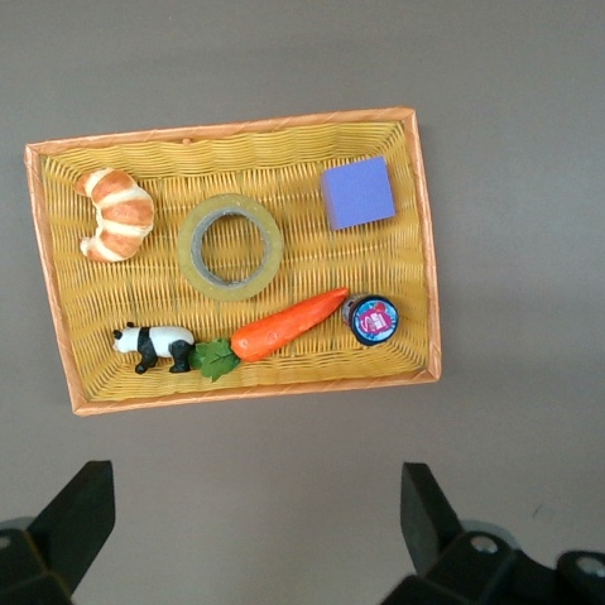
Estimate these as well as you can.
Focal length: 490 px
Measured against the claw, the croissant lies left.
In gripper coordinates, the vertical delta from the gripper's pointing axis to the croissant is 13.4 cm up.
The sideways and vertical offset from the gripper's axis to the tape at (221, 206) is 5.9 cm left and 13.6 cm up.
In this image, the depth of the carrot is roughly 53.6 cm.
Ignoring sideways offset, the basket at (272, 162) is ahead of the fingertips along the gripper's axis by 39.5 cm.
In the gripper's forward direction, the gap from the tips to the tape measures 35.6 cm.
The up/down offset of the basket from the tool axis, in the end effector's frame, is 18.9 cm up.
